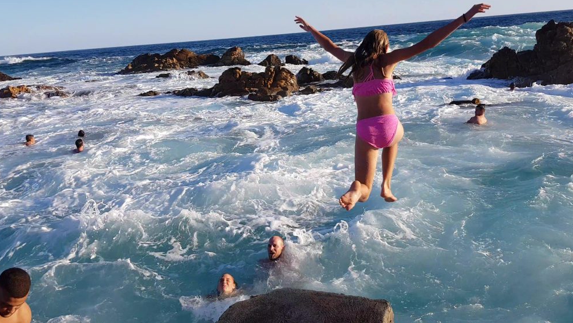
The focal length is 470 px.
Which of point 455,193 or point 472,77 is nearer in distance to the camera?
point 455,193

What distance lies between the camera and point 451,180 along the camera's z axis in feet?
27.5

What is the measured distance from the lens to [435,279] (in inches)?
216

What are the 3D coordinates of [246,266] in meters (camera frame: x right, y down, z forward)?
(-0.53, 1.38, 6.23)

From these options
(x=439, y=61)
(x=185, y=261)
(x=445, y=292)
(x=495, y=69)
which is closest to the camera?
(x=445, y=292)

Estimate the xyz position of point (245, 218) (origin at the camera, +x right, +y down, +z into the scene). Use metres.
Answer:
(-0.66, 0.91, 7.54)

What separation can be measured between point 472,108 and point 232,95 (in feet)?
33.8

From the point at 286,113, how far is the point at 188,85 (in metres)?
11.2

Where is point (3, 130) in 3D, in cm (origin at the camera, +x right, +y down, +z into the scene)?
(-981, -106, 1649)

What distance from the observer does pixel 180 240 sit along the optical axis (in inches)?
275

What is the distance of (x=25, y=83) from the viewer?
31959mm

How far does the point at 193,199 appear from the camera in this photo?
27.5 ft

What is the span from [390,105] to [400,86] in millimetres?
17249

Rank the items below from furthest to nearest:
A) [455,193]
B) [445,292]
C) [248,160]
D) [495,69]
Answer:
[495,69] → [248,160] → [455,193] → [445,292]

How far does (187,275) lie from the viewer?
6088mm

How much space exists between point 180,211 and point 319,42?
4.50 m

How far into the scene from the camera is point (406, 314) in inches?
194

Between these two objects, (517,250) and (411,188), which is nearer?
(517,250)

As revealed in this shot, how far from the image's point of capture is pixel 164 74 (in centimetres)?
3087

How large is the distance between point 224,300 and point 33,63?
2303 inches

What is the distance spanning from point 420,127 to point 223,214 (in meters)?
6.89

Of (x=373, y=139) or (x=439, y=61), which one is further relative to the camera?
(x=439, y=61)

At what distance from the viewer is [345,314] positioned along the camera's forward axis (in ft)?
11.5
